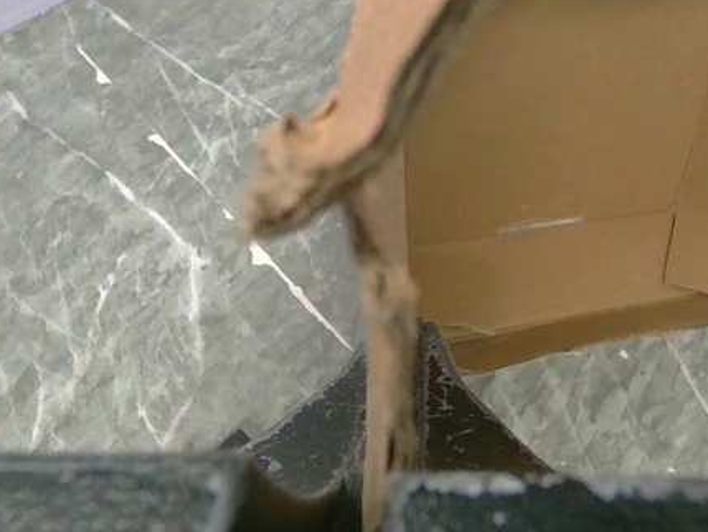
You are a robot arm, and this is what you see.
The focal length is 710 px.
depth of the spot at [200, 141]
500 mm.
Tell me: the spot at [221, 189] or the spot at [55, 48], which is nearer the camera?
That's the spot at [221, 189].
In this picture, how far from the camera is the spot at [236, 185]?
Looks like 478 mm.
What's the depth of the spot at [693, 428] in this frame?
376 mm.
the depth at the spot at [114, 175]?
The camera is 490 mm from the spot at [114, 175].
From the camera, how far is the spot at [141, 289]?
447 mm or so.
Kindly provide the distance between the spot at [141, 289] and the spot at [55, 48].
Just about 224 mm.
